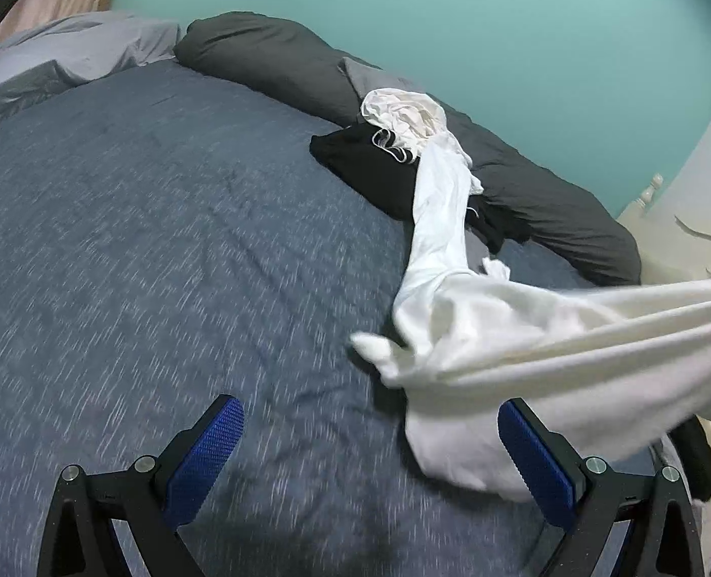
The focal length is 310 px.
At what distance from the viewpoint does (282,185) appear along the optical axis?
0.433m

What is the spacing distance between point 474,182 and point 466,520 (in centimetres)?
58.3

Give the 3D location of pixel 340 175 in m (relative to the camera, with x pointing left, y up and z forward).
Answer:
(0.028, 0.198, 0.525)

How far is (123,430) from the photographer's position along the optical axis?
6.16 inches

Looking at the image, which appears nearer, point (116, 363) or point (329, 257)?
point (116, 363)

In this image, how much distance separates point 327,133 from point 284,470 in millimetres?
672

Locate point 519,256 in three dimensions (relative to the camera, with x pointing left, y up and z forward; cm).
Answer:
(-38.9, 8.0, 67.2)

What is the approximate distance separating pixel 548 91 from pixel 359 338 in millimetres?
1106

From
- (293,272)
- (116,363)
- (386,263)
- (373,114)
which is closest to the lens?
(116,363)

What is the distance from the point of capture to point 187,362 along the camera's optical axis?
21.5 centimetres

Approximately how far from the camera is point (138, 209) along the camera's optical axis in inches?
11.12

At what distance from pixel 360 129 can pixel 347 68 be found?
0.241m

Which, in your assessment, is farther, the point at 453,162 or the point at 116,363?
the point at 453,162

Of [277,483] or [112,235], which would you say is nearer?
[277,483]

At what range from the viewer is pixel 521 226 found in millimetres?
755

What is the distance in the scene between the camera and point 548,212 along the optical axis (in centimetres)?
77.6

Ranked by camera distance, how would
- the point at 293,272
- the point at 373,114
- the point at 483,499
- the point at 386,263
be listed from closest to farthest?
the point at 483,499
the point at 293,272
the point at 386,263
the point at 373,114

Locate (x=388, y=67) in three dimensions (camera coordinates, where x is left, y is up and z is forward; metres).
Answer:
(-0.099, 0.728, 0.835)

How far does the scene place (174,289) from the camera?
0.247 metres

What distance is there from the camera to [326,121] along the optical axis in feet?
2.326

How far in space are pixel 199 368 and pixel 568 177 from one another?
1310mm

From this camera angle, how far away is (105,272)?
218 mm

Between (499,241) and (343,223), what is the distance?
0.389 m
